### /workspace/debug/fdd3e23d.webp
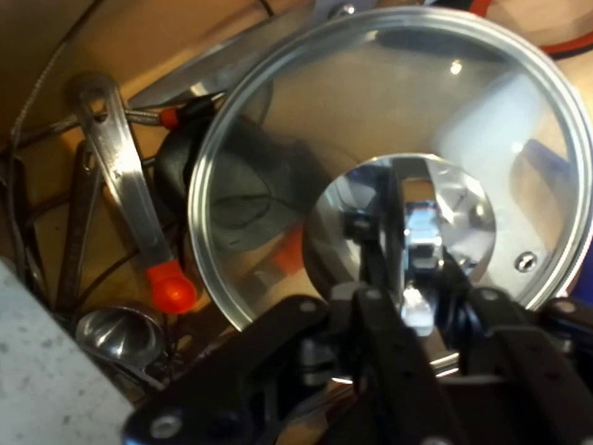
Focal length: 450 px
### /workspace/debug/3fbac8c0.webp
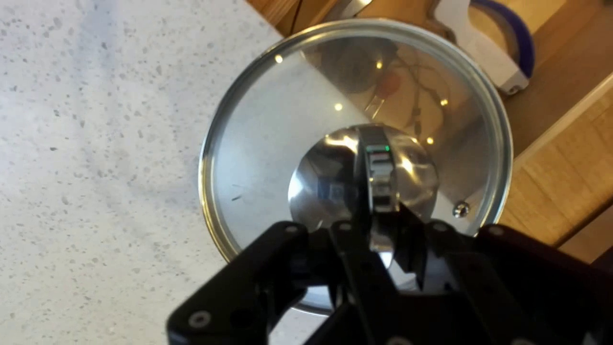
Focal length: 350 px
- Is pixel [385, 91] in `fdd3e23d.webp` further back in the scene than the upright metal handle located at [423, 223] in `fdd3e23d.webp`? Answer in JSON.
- {"result": true}
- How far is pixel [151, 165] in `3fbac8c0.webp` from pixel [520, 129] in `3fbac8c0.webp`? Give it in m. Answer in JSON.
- {"result_m": 0.34}
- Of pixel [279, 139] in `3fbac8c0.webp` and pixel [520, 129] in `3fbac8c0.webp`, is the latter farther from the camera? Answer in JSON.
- {"result": true}
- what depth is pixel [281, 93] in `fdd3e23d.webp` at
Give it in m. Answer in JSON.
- {"result_m": 0.17}
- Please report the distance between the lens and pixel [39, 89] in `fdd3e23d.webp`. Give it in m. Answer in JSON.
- {"result_m": 0.18}
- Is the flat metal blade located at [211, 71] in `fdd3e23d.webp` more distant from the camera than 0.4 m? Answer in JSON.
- {"result": false}
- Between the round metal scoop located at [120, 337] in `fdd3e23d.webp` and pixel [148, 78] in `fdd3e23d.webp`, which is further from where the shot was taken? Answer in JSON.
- {"result": "round metal scoop located at [120, 337] in `fdd3e23d.webp`"}
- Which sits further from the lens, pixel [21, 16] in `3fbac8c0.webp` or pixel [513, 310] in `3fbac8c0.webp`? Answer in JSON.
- {"result": "pixel [21, 16] in `3fbac8c0.webp`"}
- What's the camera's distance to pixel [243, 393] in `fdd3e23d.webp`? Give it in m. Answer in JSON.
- {"result_m": 0.09}
